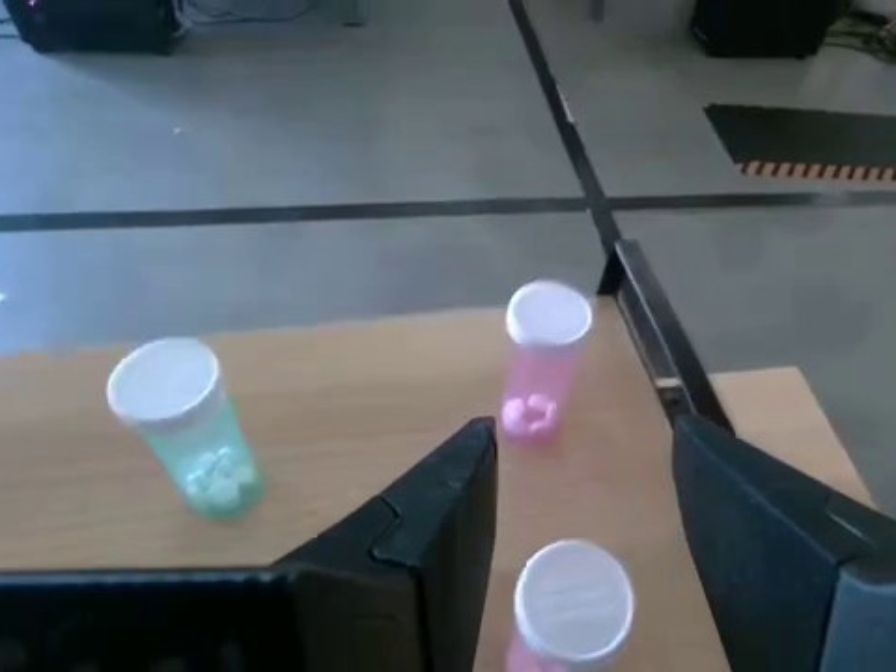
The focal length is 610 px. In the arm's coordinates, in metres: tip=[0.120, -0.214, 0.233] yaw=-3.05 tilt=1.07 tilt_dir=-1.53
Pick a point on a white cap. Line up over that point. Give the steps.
White cap: pixel (574, 594)
Spot straight below the gripper: (566, 536)
Gap right in the image ≈ 0.001 m
Gap up in the image ≈ -0.013 m
Image right, in the arm's axes = (cos(yaw), sin(yaw)) = (cos(-3.05), sin(-3.05)) = (-0.996, -0.091)
Image up, in the arm's axes = (-sin(yaw), cos(yaw)) = (0.091, -0.996)
Move = gap right × image right + gap up × image up = 0.001 × (-0.996, -0.091) + (-0.013) × (0.091, -0.996) = (-0.002, 0.013) m
Goal = tip + move = (0.120, -0.214) + (-0.002, 0.013) = (0.118, -0.201) m
Distance to move = √((-0.002)² + 0.013²) = 0.013 m
Lined up already (within 0.02 m)? 0.013 < 0.02, so yes
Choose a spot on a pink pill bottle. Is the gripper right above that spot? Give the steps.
Pink pill bottle: pixel (549, 310)
Spot straight below the gripper: (566, 536)
Gap right in the image ≈ -0.003 m
Gap up in the image ≈ 0.073 m
Image right, in the arm's axes = (cos(yaw), sin(yaw)) = (cos(-3.05), sin(-3.05)) = (-0.996, -0.091)
Image up, in the arm's axes = (-sin(yaw), cos(yaw)) = (0.091, -0.996)
Move = gap right × image right + gap up × image up = -0.003 × (-0.996, -0.091) + 0.073 × (0.091, -0.996) = (0.010, -0.072) m
Goal = tip + move = (0.120, -0.214) + (0.010, -0.072) = (0.130, -0.286) m
Distance to move = √(0.010² + (-0.072)²) = 0.073 m
Lined up (within 0.02 m)? 0.073 ≥ 0.02, so no
